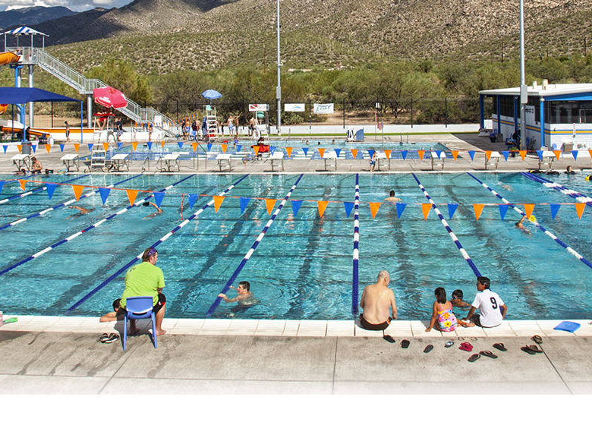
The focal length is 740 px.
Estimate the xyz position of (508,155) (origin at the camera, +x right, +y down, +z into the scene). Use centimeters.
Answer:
(877, -277, 3027)

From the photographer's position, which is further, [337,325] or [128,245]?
[128,245]

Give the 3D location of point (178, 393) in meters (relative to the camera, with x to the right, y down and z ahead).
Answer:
(-1.04, 1.53, 6.77)

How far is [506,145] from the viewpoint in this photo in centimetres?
3482

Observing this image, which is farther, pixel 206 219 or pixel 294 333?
pixel 206 219

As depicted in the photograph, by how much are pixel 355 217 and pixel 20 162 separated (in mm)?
15002

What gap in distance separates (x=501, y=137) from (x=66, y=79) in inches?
959

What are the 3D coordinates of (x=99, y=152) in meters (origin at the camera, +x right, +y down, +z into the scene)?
(-8.88, -3.18, 33.91)

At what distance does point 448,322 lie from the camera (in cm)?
821

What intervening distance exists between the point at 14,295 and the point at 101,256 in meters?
2.75

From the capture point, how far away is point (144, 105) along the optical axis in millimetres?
59410

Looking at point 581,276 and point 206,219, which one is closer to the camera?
point 581,276

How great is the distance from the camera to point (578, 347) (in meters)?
7.69

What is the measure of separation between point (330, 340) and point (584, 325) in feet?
9.65

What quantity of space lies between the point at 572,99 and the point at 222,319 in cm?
2522

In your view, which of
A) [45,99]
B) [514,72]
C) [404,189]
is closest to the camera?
[404,189]

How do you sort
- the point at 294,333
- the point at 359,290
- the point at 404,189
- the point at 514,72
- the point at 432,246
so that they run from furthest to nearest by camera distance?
1. the point at 514,72
2. the point at 404,189
3. the point at 432,246
4. the point at 359,290
5. the point at 294,333

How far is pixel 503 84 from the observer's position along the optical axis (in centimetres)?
5582

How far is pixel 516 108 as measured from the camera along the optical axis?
118 ft

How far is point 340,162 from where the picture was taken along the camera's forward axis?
2807cm

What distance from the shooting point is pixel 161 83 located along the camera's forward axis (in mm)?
64798

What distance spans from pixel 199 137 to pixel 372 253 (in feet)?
91.7

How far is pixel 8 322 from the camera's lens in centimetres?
907
